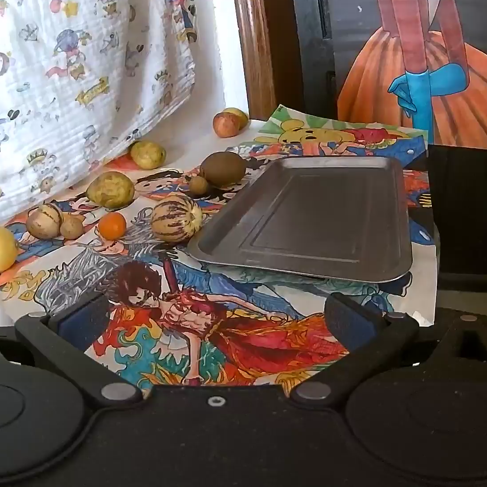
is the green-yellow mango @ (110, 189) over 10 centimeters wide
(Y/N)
N
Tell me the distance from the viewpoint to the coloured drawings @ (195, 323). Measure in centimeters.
23.8
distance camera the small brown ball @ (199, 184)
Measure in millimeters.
451
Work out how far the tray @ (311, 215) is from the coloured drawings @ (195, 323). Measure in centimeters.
19.2
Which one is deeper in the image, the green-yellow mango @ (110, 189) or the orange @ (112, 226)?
green-yellow mango
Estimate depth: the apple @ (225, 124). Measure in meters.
0.739
